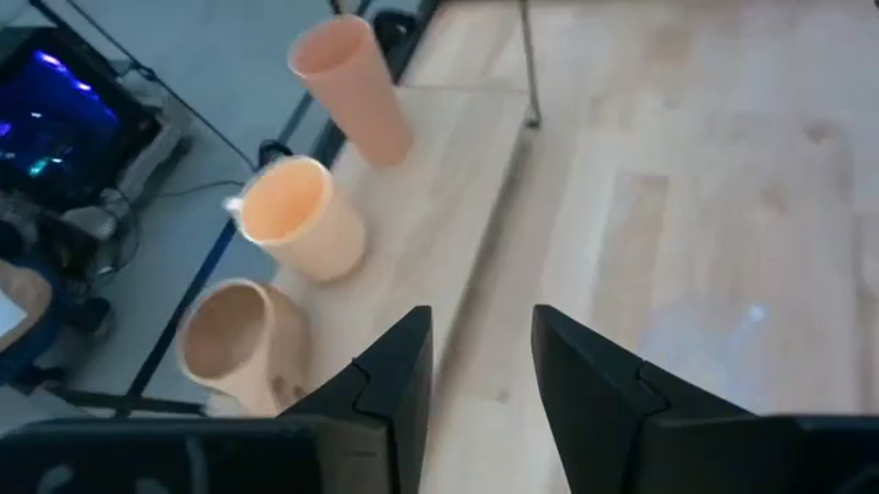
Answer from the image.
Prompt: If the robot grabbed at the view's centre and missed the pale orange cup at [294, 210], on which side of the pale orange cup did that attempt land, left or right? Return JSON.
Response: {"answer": "right"}

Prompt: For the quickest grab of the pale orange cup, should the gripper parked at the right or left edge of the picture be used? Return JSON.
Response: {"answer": "left"}

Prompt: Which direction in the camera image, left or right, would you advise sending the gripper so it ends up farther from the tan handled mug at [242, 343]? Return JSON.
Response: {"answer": "right"}

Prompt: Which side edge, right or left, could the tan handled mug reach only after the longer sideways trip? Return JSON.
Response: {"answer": "right"}

